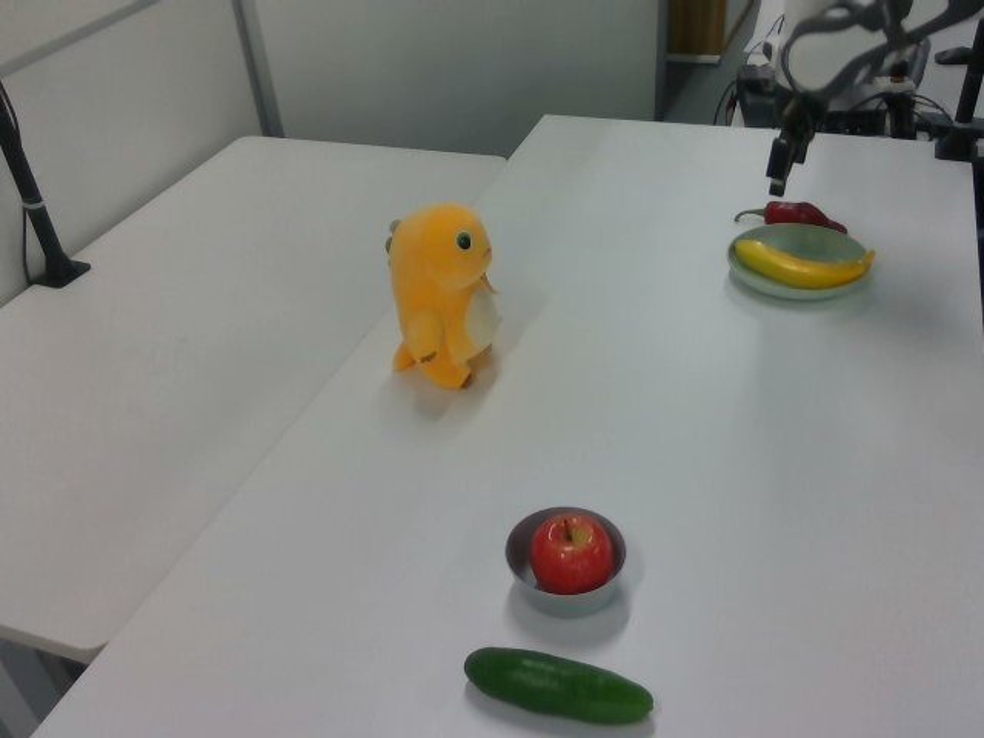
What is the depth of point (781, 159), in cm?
132.9
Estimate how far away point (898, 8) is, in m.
1.028
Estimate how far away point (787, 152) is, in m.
1.319
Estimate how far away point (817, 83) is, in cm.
113.7
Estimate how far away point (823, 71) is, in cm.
112.1
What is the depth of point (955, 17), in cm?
99.3
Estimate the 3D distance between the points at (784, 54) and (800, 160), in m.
0.224
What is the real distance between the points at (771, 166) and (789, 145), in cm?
4.1
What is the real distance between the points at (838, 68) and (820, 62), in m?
0.023
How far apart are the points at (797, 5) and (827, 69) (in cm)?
14.4
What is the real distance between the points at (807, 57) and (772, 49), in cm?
20.1
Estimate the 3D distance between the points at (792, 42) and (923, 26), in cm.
16.5
